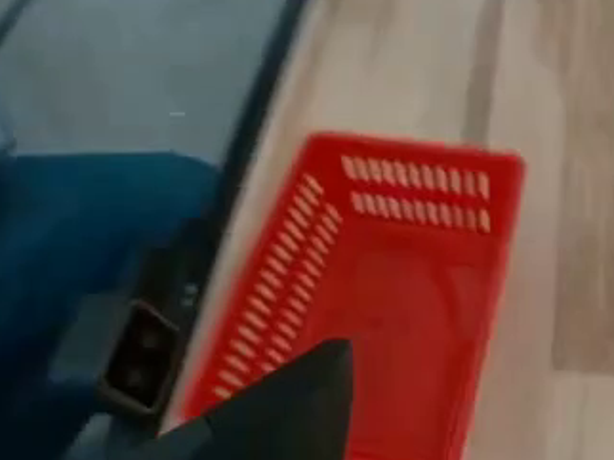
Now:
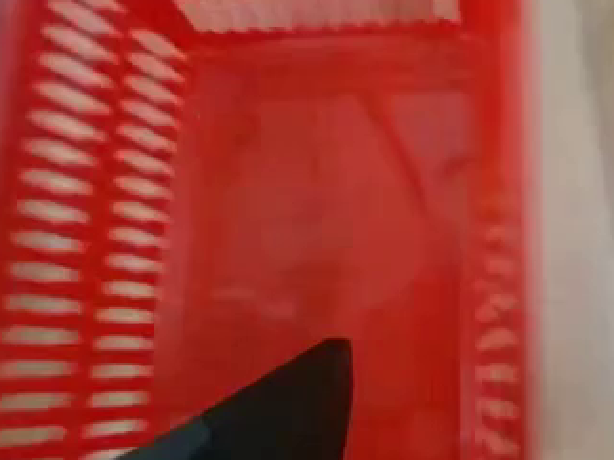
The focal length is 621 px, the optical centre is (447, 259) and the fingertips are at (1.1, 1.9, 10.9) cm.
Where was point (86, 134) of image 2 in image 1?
[293, 248]
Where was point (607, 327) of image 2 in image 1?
[538, 409]
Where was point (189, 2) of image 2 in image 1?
[356, 196]
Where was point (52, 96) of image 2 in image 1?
[287, 227]
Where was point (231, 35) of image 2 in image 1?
[369, 214]
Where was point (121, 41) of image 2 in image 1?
[319, 207]
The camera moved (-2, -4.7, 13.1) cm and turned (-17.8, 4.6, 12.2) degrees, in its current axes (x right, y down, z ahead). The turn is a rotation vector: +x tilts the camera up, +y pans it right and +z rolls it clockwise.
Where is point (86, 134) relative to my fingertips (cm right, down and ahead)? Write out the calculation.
In image 1: (293, 248)
Lens distortion: small
With the camera's turn undone = (293, 248) rotated by (17.8, -4.6, -12.2) degrees = (210, 88)
Shift in x = 210 - 86 = 124 px
Pixels from centre = 210 - 447 = -237 px
Depth = (focal length * move right - pixels from centre * move ahead) / shift = (621 * (-2) - (-237) * 13.1) / 124 = (-1242 - (-3104.7)) / 124 = 1862.7 / 124 = 15.0 cm
Right of the camera = (x - centre x) * depth / focal length = (86 - 447) * 15.0 / 621 = -8.7 cm
Down from the camera = (y - centre y) * depth / focal length = (134 - 259) * 15.0 / 621 = -3.0 cm
From the fingertips = (right, down, depth) - fingertips = (-8.7, -3.0, 15.0) - (1.1, 1.9, 10.9) = (-9.8, -4.9, 4.1) cm
Would closing now pinch that exact spot? no
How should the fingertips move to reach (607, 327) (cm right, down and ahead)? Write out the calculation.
In image 1: (538, 409)
Lens distortion: small
With the camera's turn undone = (538, 409) rotated by (17.8, -4.6, -12.2) degrees = (495, 197)
Shift in y = 197 - 327 = -130 px
Pixels from centre = 197 - 259 = -62 px
Depth = (focal length * move down - pixels from centre * move ahead) / shift = (621 * (-4.7) - (-62) * 13.1) / (-130) = (-2918.7 - (-812.2)) / (-130) = -2106.5 / (-130) = 16.2 cm
Right of the camera = (x - centre x) * depth / focal length = (607 - 447) * 16.2 / 621 = 4.2 cm
Down from the camera = (y - centre y) * depth / focal length = (327 - 259) * 16.2 / 621 = 1.8 cm
From the fingertips = (right, down, depth) - fingertips = (4.2, 1.8, 16.2) - (1.1, 1.9, 10.9) = (3.1, -0.1, 5.3) cm
Would closing now pinch that exact spot? no
